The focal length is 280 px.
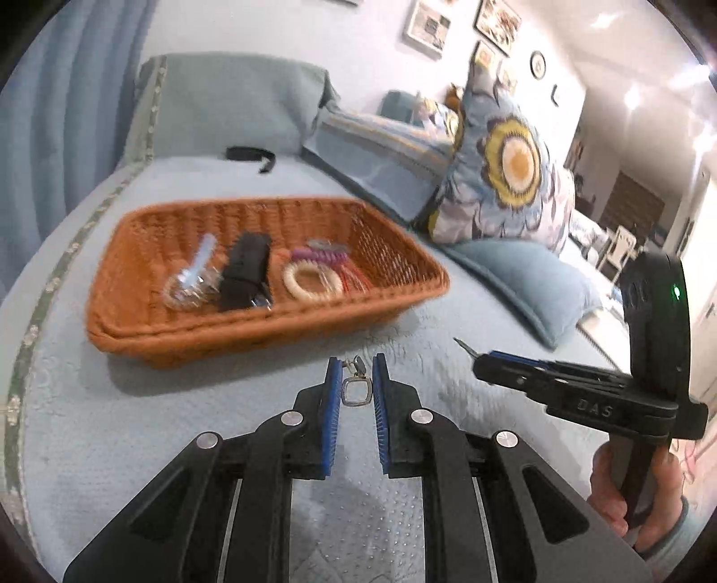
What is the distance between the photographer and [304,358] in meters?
0.209

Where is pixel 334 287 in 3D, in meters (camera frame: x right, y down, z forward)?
(-0.021, -0.009, 0.255)

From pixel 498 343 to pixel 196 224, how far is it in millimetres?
372

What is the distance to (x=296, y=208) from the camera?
308 millimetres

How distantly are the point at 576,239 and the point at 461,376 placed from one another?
221.0cm

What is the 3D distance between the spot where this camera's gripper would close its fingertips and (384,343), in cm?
11.8

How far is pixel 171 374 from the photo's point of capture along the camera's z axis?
0.160m

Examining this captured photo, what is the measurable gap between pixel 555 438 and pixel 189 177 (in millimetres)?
816

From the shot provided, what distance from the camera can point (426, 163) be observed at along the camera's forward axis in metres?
0.548

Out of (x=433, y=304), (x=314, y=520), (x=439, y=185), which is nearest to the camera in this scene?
(x=314, y=520)

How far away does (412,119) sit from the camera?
112.7 cm

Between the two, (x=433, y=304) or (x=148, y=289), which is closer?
(x=148, y=289)

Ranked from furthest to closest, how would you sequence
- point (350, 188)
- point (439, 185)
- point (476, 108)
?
point (350, 188) → point (439, 185) → point (476, 108)

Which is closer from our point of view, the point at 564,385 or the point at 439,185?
the point at 564,385

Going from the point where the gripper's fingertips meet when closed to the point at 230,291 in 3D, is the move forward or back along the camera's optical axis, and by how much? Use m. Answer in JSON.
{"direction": "forward", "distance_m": 0.034}

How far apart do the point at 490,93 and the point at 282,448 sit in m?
0.569

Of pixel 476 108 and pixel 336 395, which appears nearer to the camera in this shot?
pixel 336 395

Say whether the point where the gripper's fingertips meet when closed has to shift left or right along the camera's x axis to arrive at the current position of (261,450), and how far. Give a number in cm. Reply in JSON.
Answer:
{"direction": "left", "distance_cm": 2.5}

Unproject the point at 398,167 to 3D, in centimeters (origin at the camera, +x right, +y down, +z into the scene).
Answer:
(9.6, -30.8, 60.5)

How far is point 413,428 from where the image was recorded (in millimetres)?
74

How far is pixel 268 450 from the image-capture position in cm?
6.1

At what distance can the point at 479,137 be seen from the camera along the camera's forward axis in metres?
0.397

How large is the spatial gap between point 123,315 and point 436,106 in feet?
4.755

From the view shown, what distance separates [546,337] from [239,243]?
0.426 metres

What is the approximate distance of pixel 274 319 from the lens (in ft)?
0.501

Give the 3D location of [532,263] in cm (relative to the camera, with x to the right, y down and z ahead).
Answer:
(31.4, -5.9, 42.2)

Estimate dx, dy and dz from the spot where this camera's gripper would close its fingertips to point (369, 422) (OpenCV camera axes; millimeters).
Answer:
(8, 53, 46)
